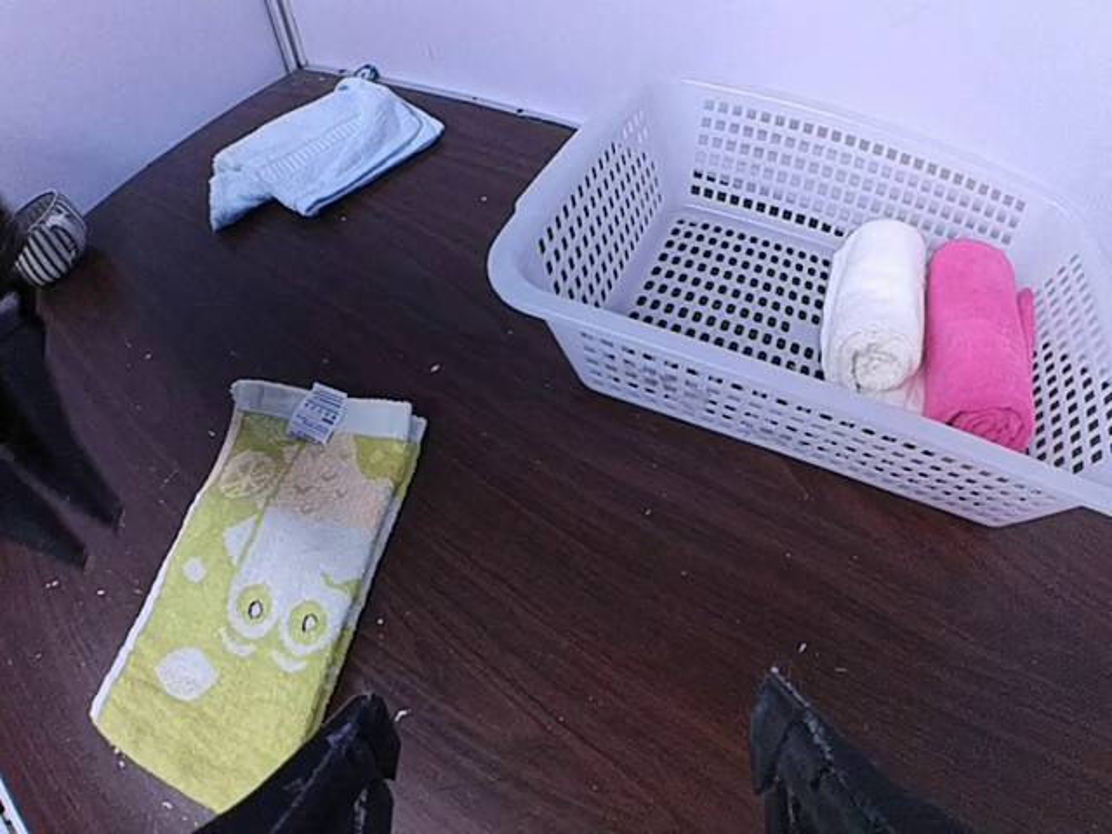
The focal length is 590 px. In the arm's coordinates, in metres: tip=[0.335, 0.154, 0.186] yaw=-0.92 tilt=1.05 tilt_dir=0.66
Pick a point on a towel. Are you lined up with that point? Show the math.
Towel: at (218, 685)
Spot straight below the gripper: (583, 765)
Gap right in the image ≈ -0.185 m
Gap up in the image ≈ 0.024 m
Image right, in the arm's axes = (cos(yaw), sin(yaw)) = (cos(-0.92), sin(-0.92)) = (0.606, -0.796)
Image up, in the arm's axes = (-sin(yaw), cos(yaw)) = (0.796, 0.606)
Move = gap right * image right + gap up * image up = -0.185 * (0.606, -0.796) + 0.024 * (0.796, 0.606) = (-0.093, 0.162) m
Goal = tip + move = (0.335, 0.154) + (-0.093, 0.162) = (0.242, 0.316) m
Length of the move = sqrt((-0.093)^2 + 0.162^2) = 0.187 m
Lined up (within 0.02 m)? 0.187 >= 0.02, so no
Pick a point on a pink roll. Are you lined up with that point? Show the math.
Pink roll: at (979, 322)
Spot straight below the gripper: (583, 765)
Gap right in the image ≈ 0.235 m
Gap up in the image ≈ 0.193 m
Image right, in the arm's axes = (cos(yaw), sin(yaw)) = (cos(-0.92), sin(-0.92)) = (0.606, -0.796)
Image up, in the arm's axes = (-sin(yaw), cos(yaw)) = (0.796, 0.606)
Move = gap right * image right + gap up * image up = 0.235 * (0.606, -0.796) + 0.193 * (0.796, 0.606) = (0.296, -0.070) m
Goal = tip + move = (0.335, 0.154) + (0.296, -0.070) = (0.631, 0.084) m
Length of the move = sqrt(0.296^2 + (-0.070)^2) = 0.304 m
Lined up (within 0.02 m)? 0.304 >= 0.02, so no
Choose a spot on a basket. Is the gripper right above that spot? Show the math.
Basket: at (673, 242)
Spot straight below the gripper: (583, 765)
Gap right in the image ≈ 0.075 m
Gap up in the image ≈ 0.333 m
Image right, in the arm's axes = (cos(yaw), sin(yaw)) = (cos(-0.92), sin(-0.92)) = (0.606, -0.796)
Image up, in the arm's axes = (-sin(yaw), cos(yaw)) = (0.796, 0.606)
Move = gap right * image right + gap up * image up = 0.075 * (0.606, -0.796) + 0.333 * (0.796, 0.606) = (0.311, 0.142) m
Goal = tip + move = (0.335, 0.154) + (0.311, 0.142) = (0.646, 0.296) m
Length of the move = sqrt(0.311^2 + 0.142^2) = 0.342 m
Lined up (within 0.02 m)? 0.342 >= 0.02, so no
